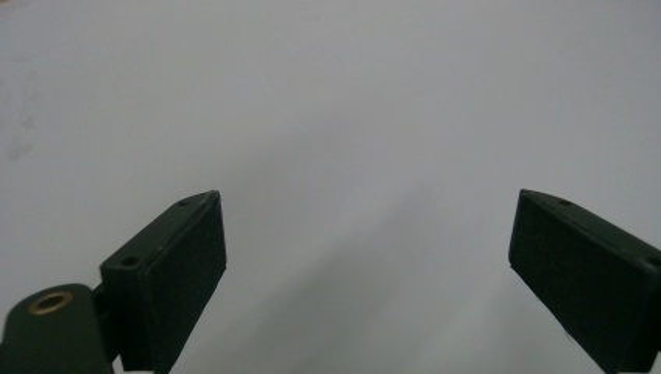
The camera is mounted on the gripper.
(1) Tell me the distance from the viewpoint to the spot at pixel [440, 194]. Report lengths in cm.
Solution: I'd estimate 16.1 cm.
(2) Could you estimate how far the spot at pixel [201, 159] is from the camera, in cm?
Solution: Depth: 17.8 cm.
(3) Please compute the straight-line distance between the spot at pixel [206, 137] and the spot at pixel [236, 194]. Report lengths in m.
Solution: About 0.043 m, straight-line.
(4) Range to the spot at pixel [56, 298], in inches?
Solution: Approximately 2.5 in.
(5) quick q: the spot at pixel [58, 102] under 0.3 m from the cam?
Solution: Yes
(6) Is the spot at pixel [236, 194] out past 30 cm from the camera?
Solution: No
